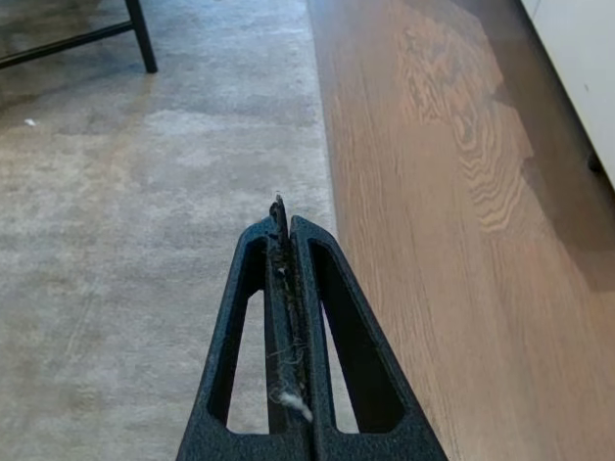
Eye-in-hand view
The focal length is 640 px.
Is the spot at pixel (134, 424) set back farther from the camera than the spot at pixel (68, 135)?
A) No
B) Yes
A
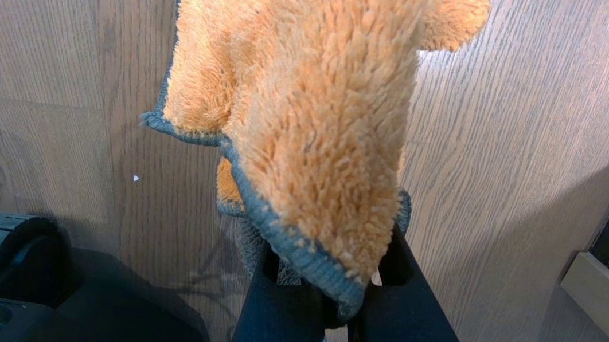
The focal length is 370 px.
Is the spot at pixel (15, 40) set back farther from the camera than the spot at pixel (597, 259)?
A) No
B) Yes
A
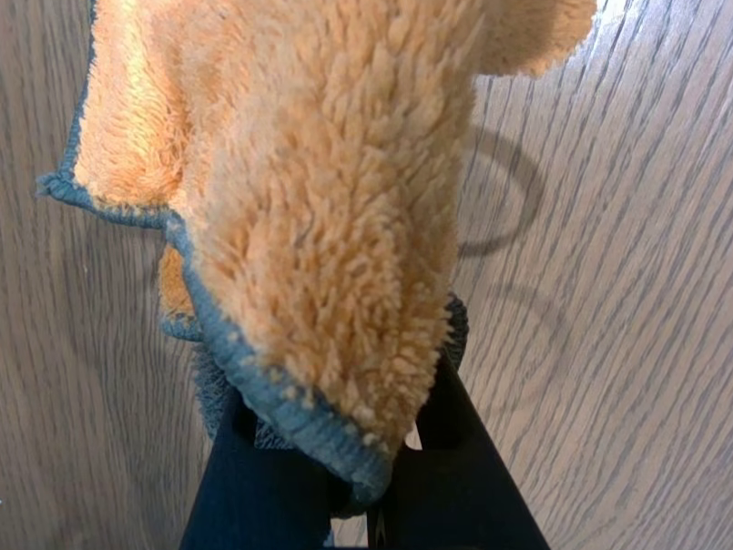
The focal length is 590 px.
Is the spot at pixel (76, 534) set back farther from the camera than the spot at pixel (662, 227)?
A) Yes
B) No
A
